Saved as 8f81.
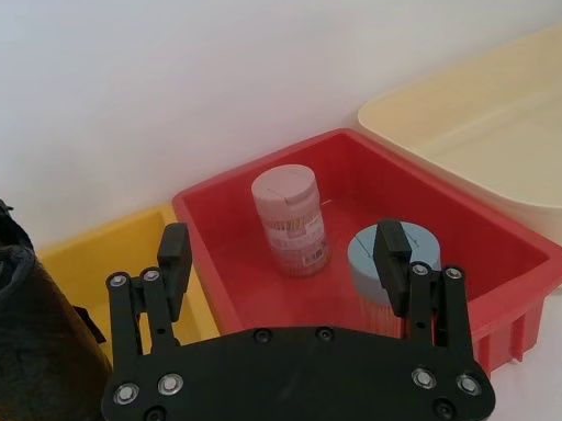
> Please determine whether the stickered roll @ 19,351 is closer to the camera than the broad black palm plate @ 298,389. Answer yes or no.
no
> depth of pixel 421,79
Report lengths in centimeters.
45.8 centimetres
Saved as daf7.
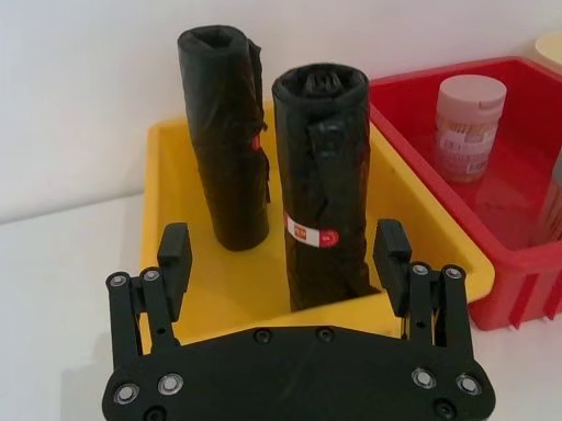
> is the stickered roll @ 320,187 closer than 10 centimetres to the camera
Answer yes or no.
no
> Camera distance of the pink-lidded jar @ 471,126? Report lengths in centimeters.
34.3 centimetres
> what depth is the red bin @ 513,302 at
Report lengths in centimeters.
25.5 centimetres
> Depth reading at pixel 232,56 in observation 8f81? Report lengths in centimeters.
36.9 centimetres
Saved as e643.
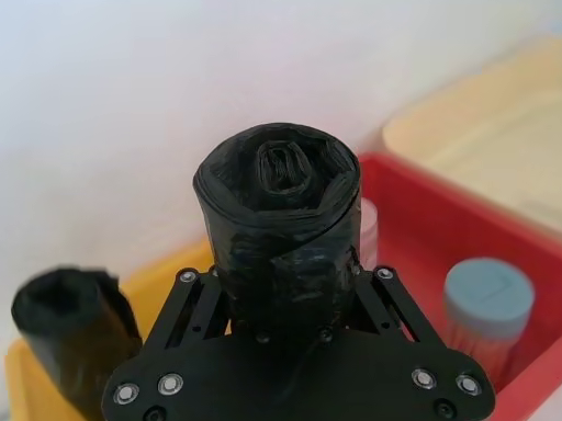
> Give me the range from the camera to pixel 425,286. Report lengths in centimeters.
38.3 centimetres
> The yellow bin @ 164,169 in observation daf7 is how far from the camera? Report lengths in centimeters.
33.7 centimetres
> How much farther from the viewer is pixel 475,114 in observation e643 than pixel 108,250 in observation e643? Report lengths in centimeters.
22.5 centimetres
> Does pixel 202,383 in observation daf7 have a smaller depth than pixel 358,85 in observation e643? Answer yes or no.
yes
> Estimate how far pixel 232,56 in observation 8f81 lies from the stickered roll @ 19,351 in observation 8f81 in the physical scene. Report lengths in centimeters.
28.9 centimetres
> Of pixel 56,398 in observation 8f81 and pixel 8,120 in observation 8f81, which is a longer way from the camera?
pixel 8,120 in observation 8f81
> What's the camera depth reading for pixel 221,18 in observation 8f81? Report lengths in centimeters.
35.1 centimetres
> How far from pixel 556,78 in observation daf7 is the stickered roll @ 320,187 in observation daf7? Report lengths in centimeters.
30.8 centimetres
